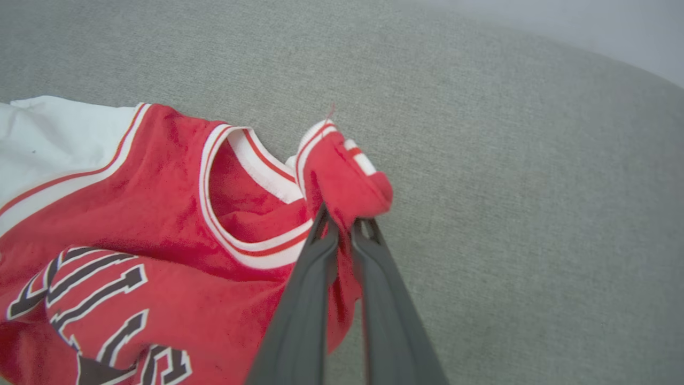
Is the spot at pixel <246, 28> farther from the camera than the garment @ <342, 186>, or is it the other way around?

The spot at pixel <246, 28>.

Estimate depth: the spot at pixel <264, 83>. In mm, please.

221 mm.

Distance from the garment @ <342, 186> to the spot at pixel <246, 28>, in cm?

23.4 cm.

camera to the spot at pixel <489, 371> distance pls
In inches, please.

6.3 in.

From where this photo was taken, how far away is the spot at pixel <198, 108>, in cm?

21.1 cm.

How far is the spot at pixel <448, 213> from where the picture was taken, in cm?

18.8 cm.

